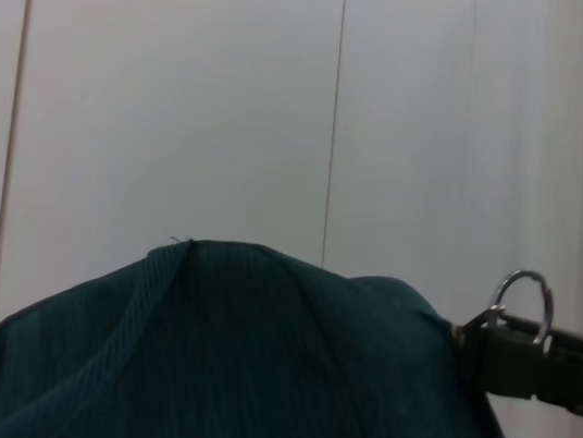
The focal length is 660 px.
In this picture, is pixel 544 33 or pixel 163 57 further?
pixel 544 33

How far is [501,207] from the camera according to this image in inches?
43.63

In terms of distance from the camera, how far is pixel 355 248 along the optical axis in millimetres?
746

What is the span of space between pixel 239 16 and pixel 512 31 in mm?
694

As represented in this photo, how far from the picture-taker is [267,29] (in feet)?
2.031

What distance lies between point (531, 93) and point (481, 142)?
0.253 metres

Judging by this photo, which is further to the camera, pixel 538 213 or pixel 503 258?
pixel 538 213

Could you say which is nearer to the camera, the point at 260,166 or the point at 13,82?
the point at 13,82

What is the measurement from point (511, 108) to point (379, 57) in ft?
1.448

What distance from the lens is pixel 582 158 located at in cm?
150.8

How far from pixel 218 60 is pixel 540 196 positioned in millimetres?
879

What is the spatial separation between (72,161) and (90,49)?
0.265 feet

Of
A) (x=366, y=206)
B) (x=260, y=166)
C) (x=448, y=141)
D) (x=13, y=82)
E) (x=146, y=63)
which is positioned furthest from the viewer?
(x=448, y=141)

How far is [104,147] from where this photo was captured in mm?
472

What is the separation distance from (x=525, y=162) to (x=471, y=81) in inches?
10.62

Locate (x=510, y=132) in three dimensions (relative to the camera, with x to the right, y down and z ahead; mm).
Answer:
(366, -145, 1130)

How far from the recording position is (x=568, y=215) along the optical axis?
1420 millimetres

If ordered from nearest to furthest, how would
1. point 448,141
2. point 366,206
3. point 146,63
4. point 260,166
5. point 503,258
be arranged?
point 146,63 → point 260,166 → point 366,206 → point 448,141 → point 503,258

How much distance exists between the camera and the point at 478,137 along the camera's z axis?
1.021 m

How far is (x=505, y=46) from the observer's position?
1.107 m

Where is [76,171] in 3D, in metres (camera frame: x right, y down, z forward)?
(-0.148, -0.033, 0.454)

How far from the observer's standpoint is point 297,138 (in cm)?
65.7

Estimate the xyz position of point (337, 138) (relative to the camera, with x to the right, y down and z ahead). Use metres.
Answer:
(0.050, -0.086, 0.715)
